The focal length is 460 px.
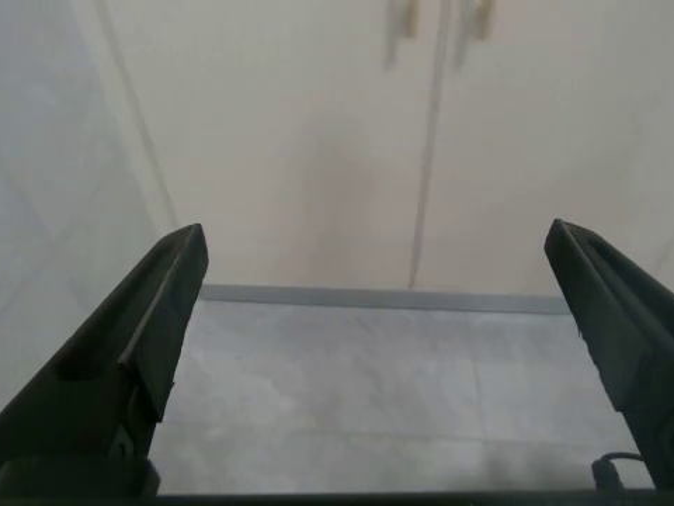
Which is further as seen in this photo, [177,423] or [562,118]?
[177,423]

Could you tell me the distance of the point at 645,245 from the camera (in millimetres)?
686

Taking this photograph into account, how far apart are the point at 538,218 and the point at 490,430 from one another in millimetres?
349

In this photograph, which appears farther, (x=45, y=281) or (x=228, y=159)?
(x=228, y=159)

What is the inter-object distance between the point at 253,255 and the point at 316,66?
0.33 metres

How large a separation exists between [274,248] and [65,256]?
1.009ft

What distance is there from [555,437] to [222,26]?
0.76 meters

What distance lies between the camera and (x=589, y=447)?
2.331 feet

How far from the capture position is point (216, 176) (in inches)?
25.92

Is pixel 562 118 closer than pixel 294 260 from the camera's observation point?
Yes

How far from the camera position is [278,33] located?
20.59 inches

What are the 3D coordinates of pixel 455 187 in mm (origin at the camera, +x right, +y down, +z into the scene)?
(166, -91, 641)

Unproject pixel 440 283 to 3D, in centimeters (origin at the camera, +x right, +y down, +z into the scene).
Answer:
(17.4, 5.1, 76.9)

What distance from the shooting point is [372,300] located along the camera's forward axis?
2.918 feet

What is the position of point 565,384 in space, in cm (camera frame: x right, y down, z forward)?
(39.8, 22.9, 78.5)

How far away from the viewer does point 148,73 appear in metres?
0.56

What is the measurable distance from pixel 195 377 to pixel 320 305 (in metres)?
0.27

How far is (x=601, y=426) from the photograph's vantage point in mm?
734

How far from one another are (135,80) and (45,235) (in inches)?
8.74

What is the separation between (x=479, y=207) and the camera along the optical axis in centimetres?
66.1

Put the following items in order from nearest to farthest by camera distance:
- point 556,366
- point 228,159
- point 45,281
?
point 45,281
point 228,159
point 556,366

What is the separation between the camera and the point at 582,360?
81.6 cm

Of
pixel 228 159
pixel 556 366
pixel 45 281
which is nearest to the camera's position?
pixel 45 281
